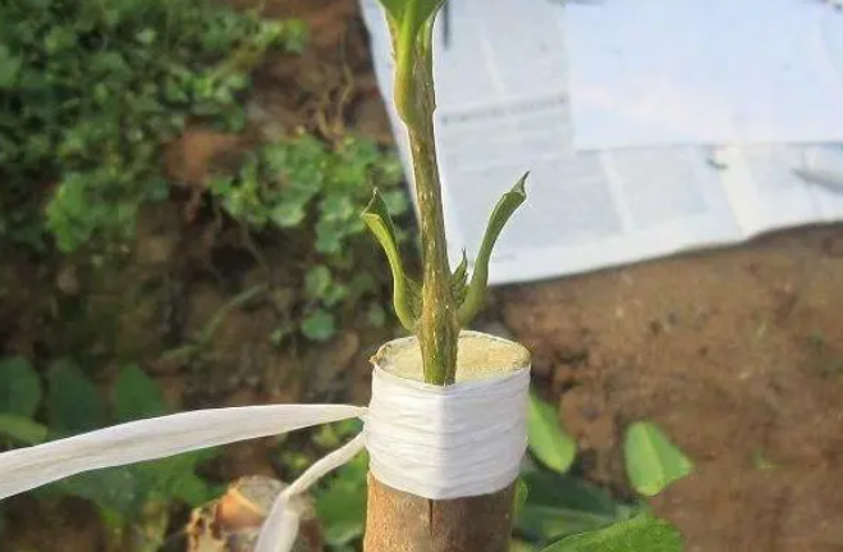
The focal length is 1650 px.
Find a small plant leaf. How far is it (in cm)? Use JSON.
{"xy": [486, 249], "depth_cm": 35.9}
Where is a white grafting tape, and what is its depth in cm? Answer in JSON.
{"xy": [447, 434], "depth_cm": 36.3}
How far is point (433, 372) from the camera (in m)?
0.366
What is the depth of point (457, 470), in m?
0.368
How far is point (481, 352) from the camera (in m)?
0.389
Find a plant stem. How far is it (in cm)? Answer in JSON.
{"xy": [433, 233], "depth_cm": 35.8}
